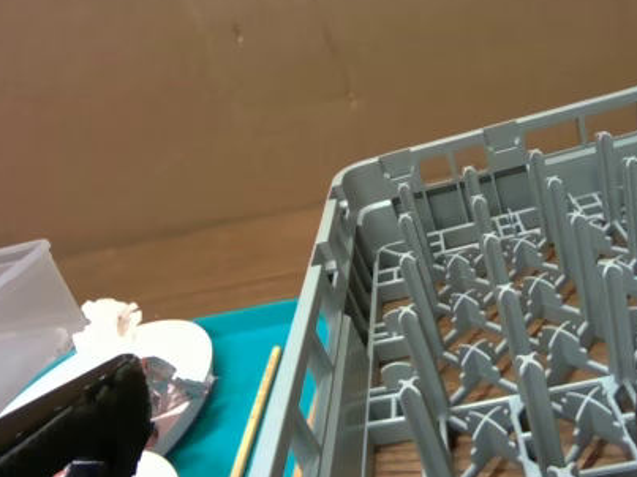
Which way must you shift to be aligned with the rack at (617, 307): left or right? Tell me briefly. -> Should be right.
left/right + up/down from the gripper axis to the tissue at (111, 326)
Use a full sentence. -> Move the gripper 0.250 m to the left and 0.222 m down.
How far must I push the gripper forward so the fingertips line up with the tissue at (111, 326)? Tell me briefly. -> 0.290 m along the approach axis.
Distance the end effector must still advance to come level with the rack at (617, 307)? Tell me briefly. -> That'd be 0.145 m.
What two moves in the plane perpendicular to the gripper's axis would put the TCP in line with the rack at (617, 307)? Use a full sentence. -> The gripper should go 0.116 m to the right and 0.090 m down.
